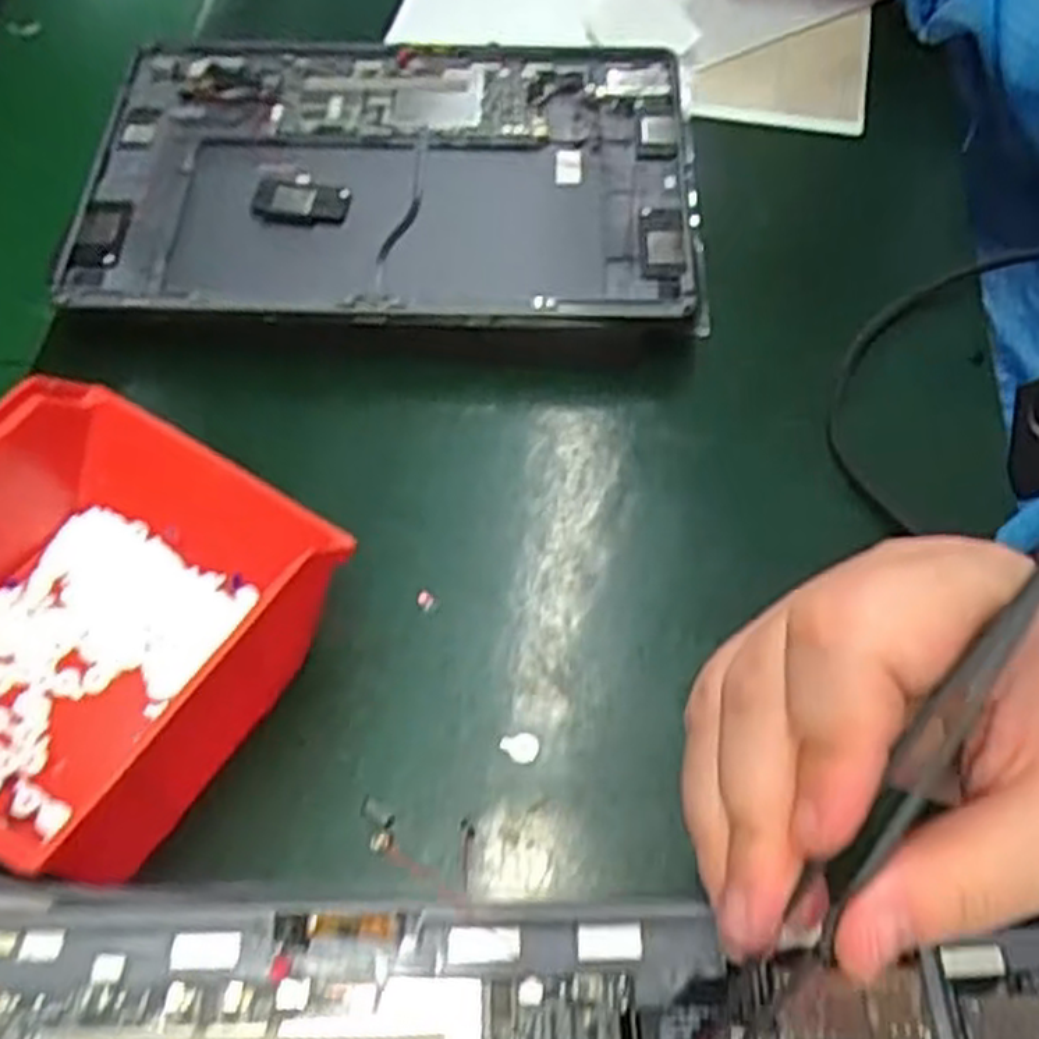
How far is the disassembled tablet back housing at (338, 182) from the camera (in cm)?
45.3
